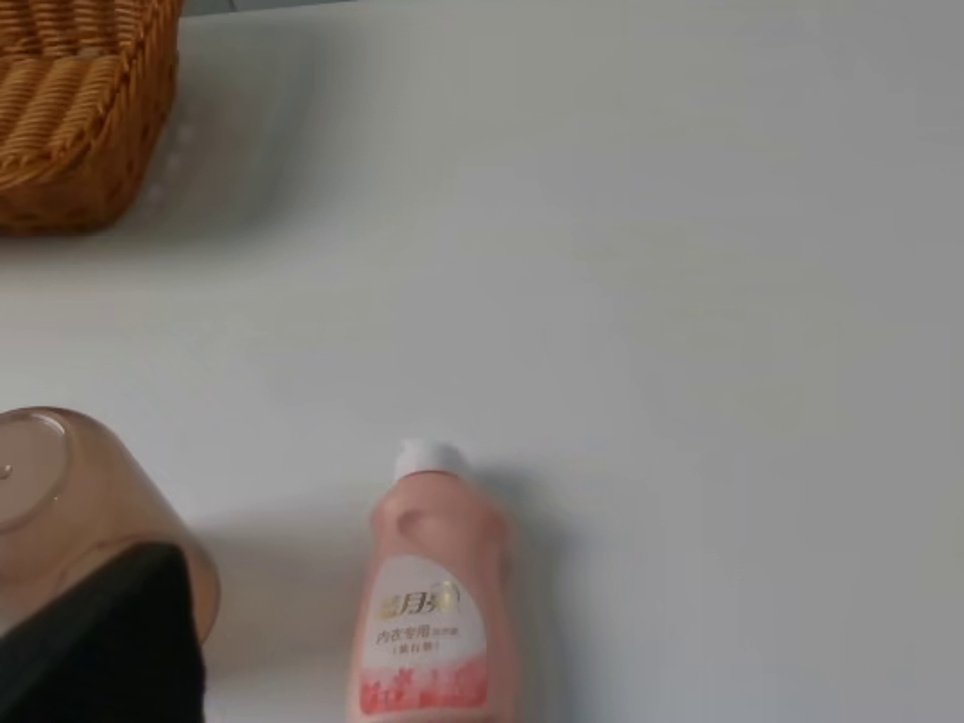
[request] Current distance from fingertips to the brown translucent cup @ 72,509 in cm? Round it. Format: JSON
[reply] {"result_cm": 26}
